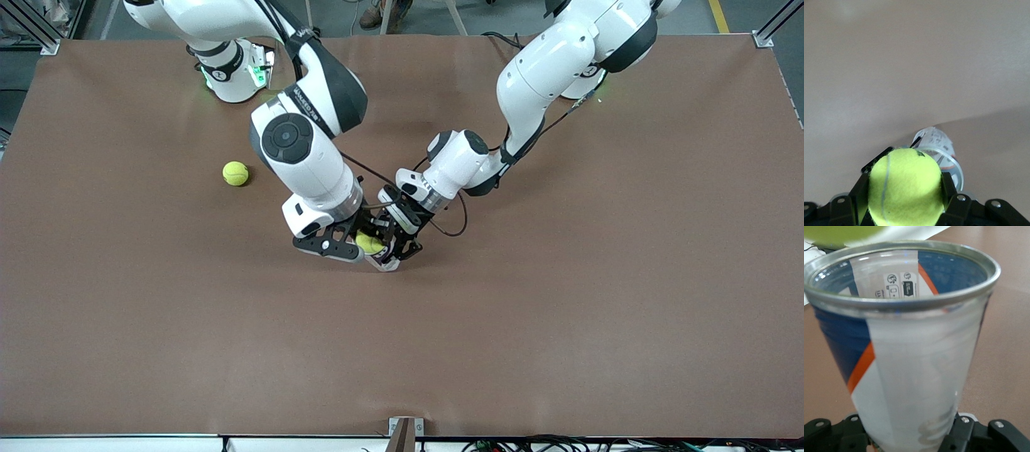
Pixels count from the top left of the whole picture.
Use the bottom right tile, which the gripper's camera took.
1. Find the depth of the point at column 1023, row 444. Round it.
8 centimeters
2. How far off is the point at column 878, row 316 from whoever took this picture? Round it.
7 centimeters
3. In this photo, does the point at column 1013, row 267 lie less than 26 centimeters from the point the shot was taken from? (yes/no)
no
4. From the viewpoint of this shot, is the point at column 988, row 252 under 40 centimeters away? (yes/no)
no
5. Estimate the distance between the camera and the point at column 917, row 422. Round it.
9 centimeters
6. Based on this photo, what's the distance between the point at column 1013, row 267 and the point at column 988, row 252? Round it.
12 centimeters
